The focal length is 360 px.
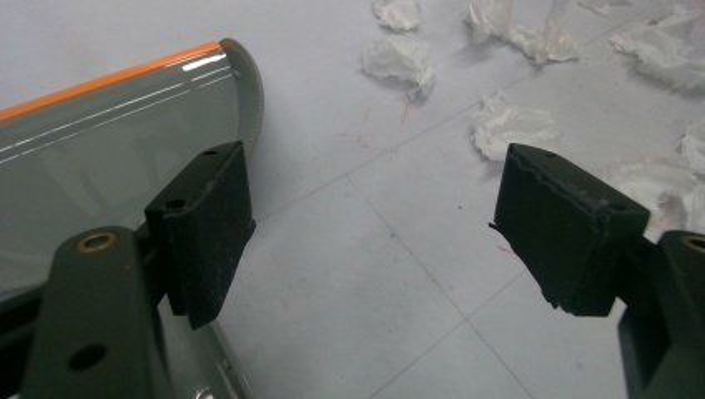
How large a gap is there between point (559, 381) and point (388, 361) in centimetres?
7.0

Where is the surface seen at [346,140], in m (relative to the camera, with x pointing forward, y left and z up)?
(0.209, 0.004, 0.034)

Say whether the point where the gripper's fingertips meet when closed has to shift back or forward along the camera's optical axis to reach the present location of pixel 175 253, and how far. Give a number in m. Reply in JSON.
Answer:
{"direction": "back", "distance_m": 0.032}

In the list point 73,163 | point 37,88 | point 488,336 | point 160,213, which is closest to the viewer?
point 160,213

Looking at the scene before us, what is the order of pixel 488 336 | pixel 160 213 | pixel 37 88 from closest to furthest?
1. pixel 160 213
2. pixel 488 336
3. pixel 37 88

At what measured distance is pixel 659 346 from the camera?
6.3 cm

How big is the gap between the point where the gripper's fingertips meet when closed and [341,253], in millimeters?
71

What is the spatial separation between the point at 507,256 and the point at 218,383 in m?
0.14

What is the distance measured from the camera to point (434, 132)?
0.21 m

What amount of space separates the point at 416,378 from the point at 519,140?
5.76 inches

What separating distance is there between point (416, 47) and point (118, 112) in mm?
185

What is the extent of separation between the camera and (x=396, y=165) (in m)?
0.20

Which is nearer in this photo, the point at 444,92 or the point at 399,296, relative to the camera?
the point at 399,296

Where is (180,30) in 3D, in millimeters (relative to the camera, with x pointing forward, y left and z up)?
(255, 123, 120)

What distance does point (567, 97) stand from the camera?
0.24 meters

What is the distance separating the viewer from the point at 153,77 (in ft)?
0.73

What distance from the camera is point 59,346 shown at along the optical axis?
5.2 cm

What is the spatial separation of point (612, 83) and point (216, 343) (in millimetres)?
287

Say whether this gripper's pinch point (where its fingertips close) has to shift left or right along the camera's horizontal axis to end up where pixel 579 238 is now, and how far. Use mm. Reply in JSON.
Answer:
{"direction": "right", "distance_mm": 44}

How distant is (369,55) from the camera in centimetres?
23.7

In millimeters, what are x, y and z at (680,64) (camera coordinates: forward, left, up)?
(238, -217, 90)

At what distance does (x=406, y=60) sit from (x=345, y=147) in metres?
0.07

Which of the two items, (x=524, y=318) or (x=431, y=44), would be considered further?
(x=431, y=44)

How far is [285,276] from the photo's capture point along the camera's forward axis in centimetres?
16.4

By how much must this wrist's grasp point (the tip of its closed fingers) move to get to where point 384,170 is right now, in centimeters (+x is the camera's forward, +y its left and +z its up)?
(9.1, -1.3, 1.2)

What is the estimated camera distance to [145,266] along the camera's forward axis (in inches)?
2.82

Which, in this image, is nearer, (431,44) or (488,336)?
(488,336)
